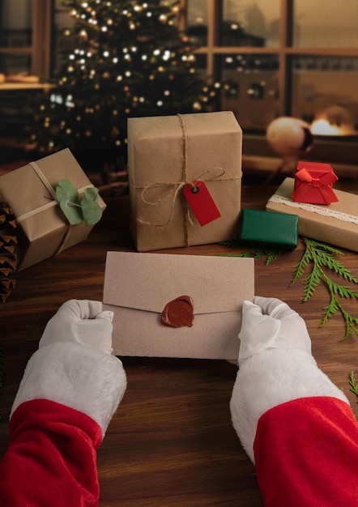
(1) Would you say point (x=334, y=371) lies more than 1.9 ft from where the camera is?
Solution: yes
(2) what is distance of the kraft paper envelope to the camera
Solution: In this image, the depth of the kraft paper envelope is roughly 4.3 ft.
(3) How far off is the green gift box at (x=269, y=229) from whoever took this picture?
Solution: As far as I can tell, the green gift box at (x=269, y=229) is 5.0 ft from the camera.
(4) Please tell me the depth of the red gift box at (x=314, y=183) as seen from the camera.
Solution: The distance from the camera to the red gift box at (x=314, y=183) is 5.2 ft.
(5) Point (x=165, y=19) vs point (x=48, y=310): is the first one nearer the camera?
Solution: no
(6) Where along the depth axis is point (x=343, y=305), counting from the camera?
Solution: The depth at point (x=343, y=305) is 4.7 ft.
